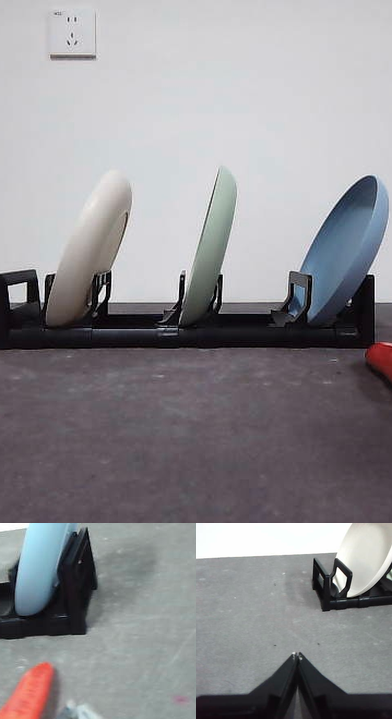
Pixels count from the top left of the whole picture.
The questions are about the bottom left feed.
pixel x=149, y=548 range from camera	58.3 centimetres.
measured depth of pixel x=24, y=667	37.7 centimetres.
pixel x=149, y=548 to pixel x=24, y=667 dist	29.6 centimetres.
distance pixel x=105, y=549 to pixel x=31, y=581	27.2 centimetres.
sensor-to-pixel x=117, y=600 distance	46.1 centimetres.
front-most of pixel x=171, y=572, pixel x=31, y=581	Pixel x=31, y=581.
